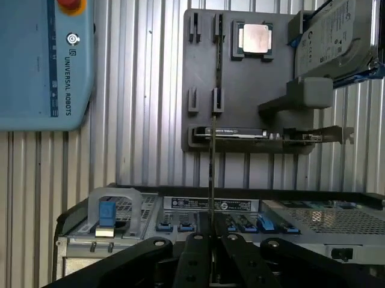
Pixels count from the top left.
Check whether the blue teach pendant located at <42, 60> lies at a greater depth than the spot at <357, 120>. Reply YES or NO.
NO.
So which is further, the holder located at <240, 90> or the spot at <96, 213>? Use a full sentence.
Between the holder located at <240, 90> and the spot at <96, 213>, the one lying at greater depth is the holder located at <240, 90>.
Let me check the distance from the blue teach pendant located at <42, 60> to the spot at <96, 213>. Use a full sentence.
A string stretched from the blue teach pendant located at <42, 60> to the spot at <96, 213> would measure 23.8 cm.
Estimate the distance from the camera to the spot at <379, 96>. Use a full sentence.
The photo places the spot at <379, 96> at a depth of 38.6 cm.
